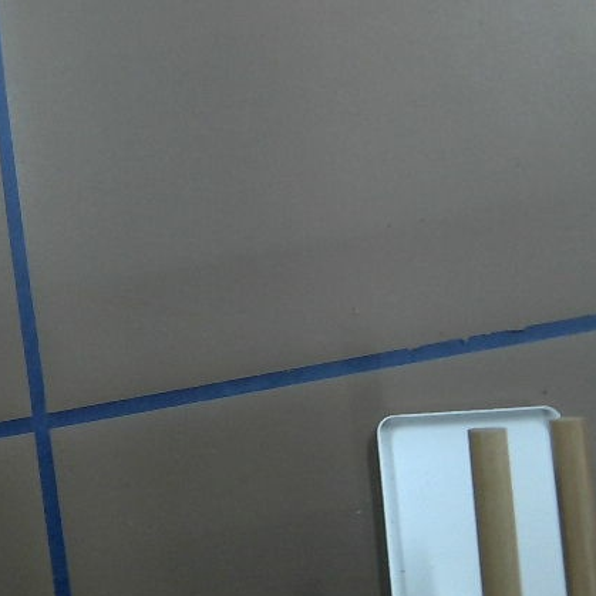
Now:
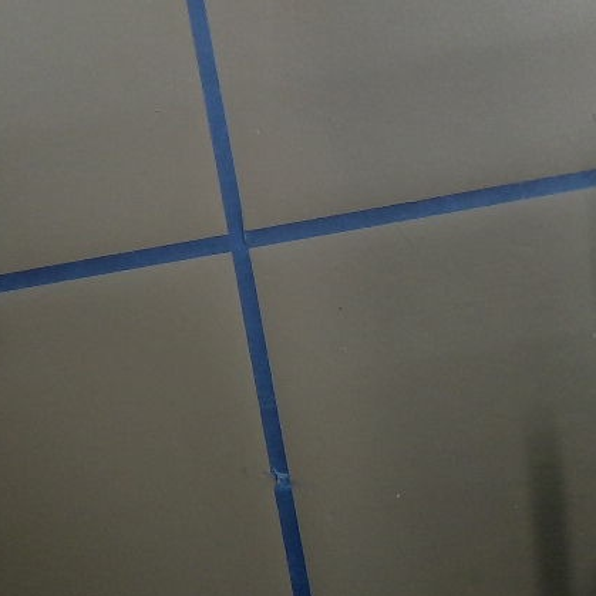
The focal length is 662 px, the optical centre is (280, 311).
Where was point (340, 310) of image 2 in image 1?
[128, 486]
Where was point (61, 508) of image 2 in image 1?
out of view
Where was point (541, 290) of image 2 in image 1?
[309, 469]
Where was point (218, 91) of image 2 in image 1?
[30, 292]
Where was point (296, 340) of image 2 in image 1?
[87, 514]
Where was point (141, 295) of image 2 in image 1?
out of view
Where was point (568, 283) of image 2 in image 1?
[333, 462]
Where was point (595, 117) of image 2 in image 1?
[355, 312]
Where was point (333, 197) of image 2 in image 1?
[124, 383]
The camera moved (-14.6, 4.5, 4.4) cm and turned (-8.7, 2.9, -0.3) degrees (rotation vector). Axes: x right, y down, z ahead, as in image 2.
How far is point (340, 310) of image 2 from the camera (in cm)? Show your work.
Match in image 1: (128, 486)
Lens distortion: small
Corrected for the turn = (128, 486) rotated by (8.7, -2.9, 0.3) degrees = (96, 382)
Parallax in x = 96 − 340 = -244 px
Pixels from centre = 96 − 280 = -184 px
Depth = (focal length × move right − pixels from centre × move ahead) ÷ parallax = (662 × (-14.6) − (-184) × 4.4) ÷ (-244) = (-9665.2 − (-809.6)) ÷ (-244) = -8855.6 ÷ (-244) = 36.3 cm
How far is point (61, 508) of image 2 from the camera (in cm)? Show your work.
Match in image 1: out of view, so can't triangulate
Estimated depth ≈ 36.6 cm
